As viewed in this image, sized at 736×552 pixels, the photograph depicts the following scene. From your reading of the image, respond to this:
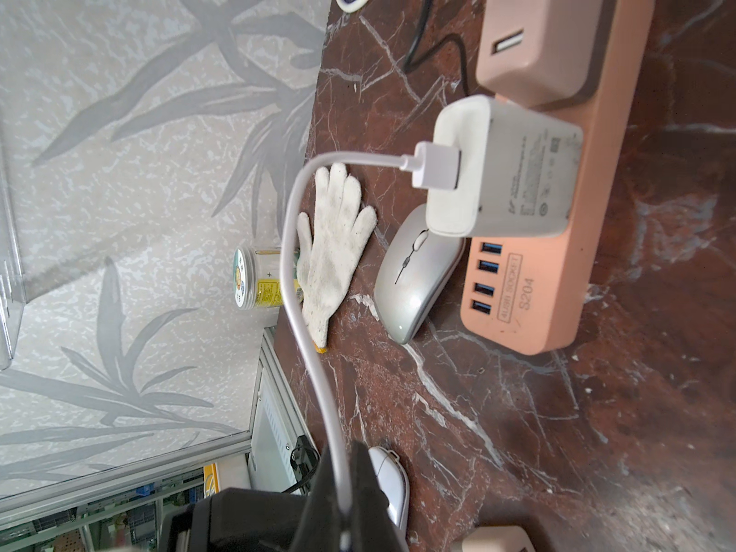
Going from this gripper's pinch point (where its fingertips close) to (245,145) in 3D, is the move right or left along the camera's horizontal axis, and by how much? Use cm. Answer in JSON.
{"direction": "left", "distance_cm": 17.0}

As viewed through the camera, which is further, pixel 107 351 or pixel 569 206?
pixel 107 351

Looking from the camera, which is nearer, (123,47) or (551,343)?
(551,343)

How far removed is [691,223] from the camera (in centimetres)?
13.9

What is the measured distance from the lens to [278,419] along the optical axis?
53.6 cm

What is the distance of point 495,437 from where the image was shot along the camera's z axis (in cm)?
21.1

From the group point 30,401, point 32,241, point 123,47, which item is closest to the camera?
point 123,47

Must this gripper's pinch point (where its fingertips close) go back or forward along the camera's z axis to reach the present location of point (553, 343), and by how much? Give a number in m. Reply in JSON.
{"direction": "forward", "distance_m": 0.066}

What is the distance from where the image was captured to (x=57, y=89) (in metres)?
0.308

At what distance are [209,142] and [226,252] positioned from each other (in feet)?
0.521

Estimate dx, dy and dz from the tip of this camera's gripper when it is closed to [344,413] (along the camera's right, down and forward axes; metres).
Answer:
(-0.021, 0.100, 0.269)

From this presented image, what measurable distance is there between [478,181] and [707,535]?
164 millimetres

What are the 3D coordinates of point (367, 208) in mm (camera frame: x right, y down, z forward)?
(-2, -62, 309)

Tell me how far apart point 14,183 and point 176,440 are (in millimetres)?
521

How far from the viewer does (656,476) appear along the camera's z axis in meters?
0.149

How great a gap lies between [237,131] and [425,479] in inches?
17.44

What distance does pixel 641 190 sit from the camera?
151 millimetres

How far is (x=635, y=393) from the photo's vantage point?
154mm

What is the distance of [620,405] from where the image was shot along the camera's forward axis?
6.24 inches

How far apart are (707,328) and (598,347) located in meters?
0.038

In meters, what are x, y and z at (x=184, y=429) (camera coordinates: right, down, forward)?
(-0.388, 0.301, 0.619)

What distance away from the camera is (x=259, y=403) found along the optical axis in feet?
2.083

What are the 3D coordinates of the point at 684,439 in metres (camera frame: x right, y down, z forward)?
(0.132, 0.064, 0.142)

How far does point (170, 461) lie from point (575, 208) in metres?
0.794

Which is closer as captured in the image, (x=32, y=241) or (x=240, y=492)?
(x=240, y=492)

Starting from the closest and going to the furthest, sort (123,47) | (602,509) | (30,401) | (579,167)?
(579,167), (602,509), (123,47), (30,401)

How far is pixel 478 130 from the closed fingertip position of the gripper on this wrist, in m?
0.109
